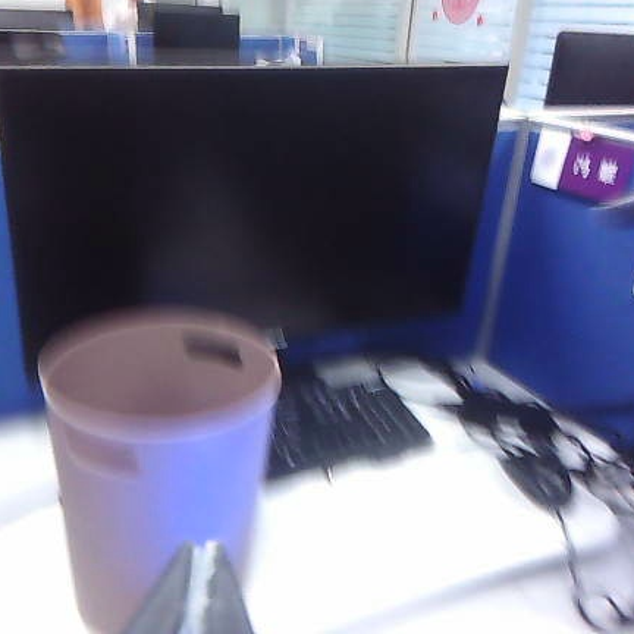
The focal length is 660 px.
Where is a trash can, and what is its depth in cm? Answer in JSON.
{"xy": [159, 443], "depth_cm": 48.6}
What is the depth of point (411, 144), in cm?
84.1
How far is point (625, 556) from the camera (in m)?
0.803
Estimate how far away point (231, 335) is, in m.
0.651
